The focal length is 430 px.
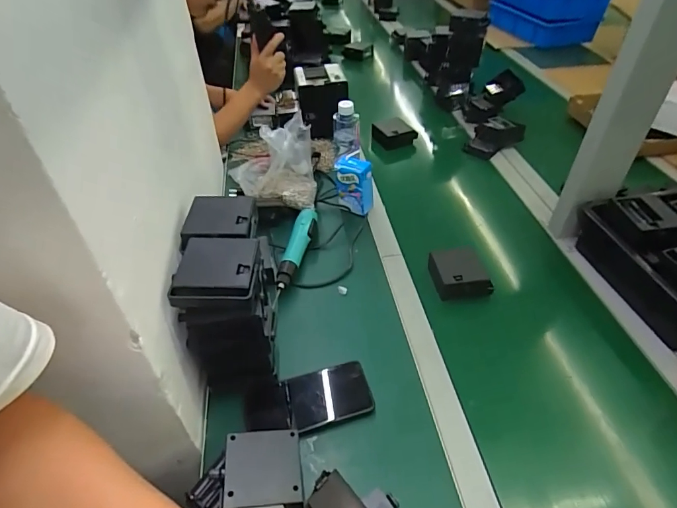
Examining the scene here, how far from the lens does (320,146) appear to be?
1.11m

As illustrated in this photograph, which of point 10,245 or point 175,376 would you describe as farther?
point 175,376

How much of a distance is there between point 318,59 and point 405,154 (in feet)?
2.00

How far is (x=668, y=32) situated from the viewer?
57.6 cm

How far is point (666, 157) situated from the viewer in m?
1.06

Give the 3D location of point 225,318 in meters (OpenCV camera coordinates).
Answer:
(-0.130, 0.073, 0.500)

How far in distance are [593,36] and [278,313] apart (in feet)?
6.32

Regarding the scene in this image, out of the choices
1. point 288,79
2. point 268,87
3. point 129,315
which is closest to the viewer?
point 129,315

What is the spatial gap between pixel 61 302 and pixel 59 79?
13.50 inches

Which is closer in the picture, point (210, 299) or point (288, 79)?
point (210, 299)

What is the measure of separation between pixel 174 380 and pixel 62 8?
44.0 centimetres

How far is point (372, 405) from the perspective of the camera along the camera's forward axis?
58.1 centimetres

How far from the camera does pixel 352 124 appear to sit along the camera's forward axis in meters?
0.92

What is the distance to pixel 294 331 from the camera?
0.71 meters

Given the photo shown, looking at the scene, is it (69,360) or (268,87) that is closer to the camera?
(69,360)

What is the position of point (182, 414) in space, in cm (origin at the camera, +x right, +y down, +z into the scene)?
(-18.3, 18.8, 51.7)

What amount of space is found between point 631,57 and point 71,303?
2.500 ft

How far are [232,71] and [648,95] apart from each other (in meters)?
1.77

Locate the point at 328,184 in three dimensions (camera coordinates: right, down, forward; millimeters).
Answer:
(-22, -163, 994)

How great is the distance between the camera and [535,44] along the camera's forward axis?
1.84 metres

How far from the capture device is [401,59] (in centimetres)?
177.0

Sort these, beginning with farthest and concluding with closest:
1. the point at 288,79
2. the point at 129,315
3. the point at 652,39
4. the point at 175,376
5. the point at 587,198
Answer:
the point at 288,79 > the point at 587,198 > the point at 652,39 > the point at 175,376 > the point at 129,315

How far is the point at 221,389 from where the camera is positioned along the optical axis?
1.933ft
